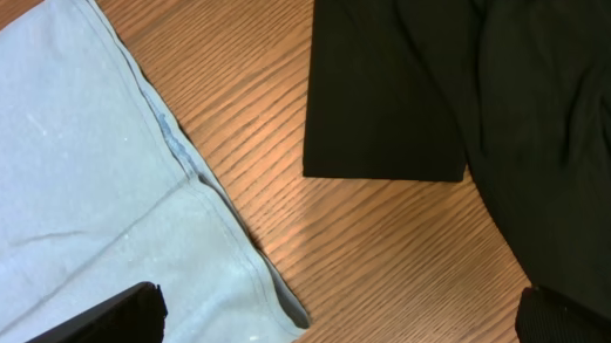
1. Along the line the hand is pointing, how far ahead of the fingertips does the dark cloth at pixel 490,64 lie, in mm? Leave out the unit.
256
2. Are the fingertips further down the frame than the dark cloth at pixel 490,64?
yes
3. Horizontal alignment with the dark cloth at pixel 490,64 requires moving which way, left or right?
right
